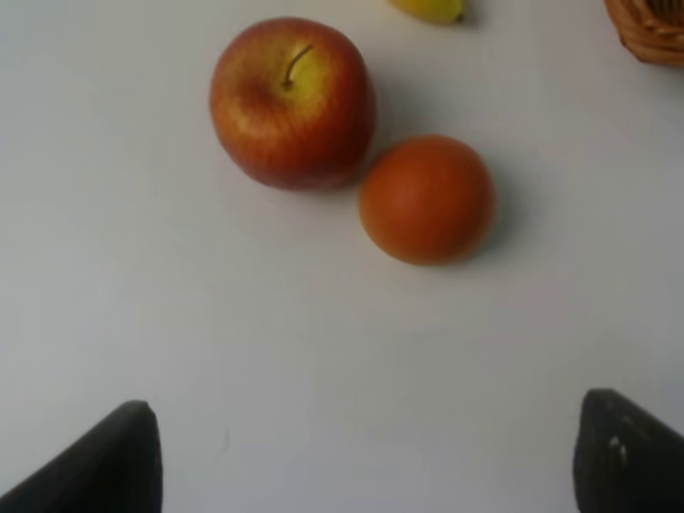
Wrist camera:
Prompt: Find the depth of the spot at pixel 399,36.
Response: 362 mm

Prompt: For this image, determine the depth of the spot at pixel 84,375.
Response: 343 mm

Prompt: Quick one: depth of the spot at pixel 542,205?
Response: 347 mm

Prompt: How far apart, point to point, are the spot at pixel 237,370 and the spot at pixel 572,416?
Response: 174 mm

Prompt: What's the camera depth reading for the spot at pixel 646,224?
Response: 343 mm

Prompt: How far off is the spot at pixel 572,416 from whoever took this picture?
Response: 333 mm

